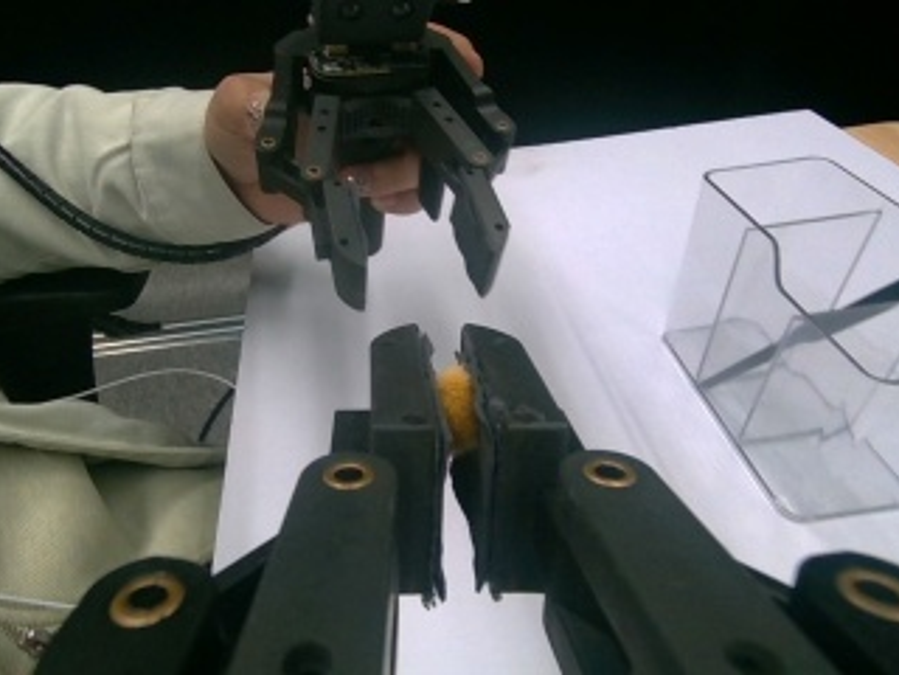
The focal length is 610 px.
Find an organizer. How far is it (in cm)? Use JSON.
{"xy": [849, 414], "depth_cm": 21.6}
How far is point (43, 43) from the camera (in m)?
0.951
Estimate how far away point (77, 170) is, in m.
0.355
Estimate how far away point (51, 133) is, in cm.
35.6
